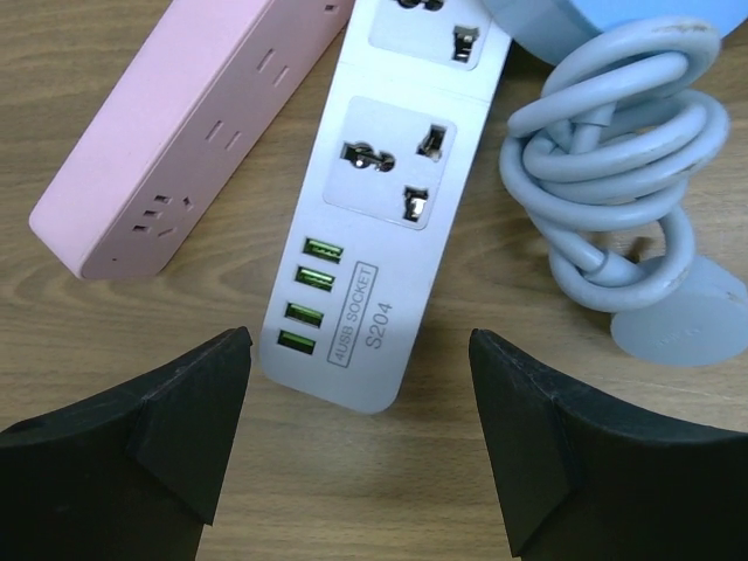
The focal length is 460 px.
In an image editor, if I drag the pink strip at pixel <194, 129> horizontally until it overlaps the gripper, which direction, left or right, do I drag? right
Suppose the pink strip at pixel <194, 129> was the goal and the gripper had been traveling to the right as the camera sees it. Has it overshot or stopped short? overshot
